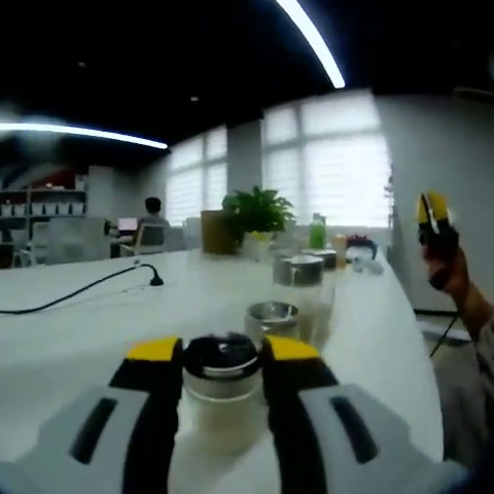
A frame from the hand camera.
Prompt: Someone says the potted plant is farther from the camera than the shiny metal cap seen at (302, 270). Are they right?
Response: yes

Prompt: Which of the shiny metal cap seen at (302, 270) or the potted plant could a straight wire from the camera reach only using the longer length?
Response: the potted plant

